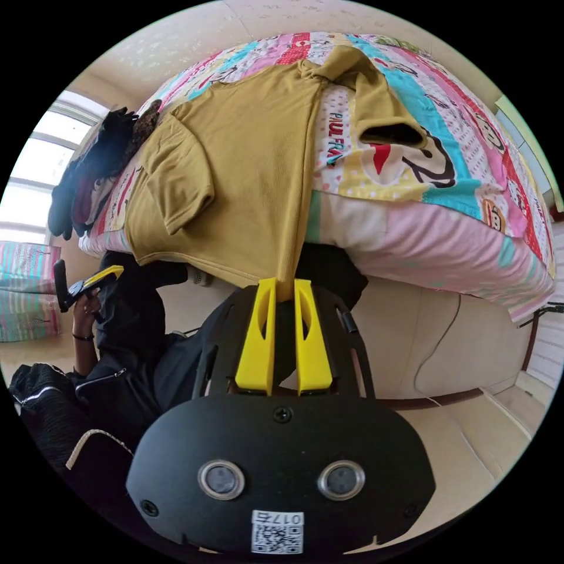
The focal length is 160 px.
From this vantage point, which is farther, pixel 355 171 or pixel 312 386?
pixel 355 171

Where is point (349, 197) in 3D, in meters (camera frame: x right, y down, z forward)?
(0.092, -0.123, 0.193)

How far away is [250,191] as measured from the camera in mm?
208

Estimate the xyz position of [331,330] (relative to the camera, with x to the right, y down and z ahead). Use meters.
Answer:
(0.025, 0.022, 0.080)

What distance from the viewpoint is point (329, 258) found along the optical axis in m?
0.264

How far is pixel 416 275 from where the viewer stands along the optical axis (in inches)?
13.00

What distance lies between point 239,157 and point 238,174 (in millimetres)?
36

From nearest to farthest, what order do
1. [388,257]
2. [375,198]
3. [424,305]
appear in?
1. [375,198]
2. [388,257]
3. [424,305]

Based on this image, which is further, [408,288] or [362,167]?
[408,288]

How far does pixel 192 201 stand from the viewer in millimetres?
227

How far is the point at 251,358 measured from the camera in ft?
0.222

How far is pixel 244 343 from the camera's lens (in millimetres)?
74

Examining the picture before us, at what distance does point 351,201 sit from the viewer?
7.75 inches

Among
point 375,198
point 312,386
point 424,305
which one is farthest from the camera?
point 424,305

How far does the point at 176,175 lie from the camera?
0.230m

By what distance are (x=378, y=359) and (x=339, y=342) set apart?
1015mm

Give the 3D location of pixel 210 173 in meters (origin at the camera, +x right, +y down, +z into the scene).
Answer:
(-0.121, -0.192, 0.221)

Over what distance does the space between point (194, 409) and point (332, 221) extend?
0.243 meters

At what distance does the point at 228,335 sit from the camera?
0.077 metres

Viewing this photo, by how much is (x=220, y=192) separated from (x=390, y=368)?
3.804 ft

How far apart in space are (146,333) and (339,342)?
596mm

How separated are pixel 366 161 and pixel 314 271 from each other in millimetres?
188

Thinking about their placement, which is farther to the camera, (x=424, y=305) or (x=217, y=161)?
(x=424, y=305)
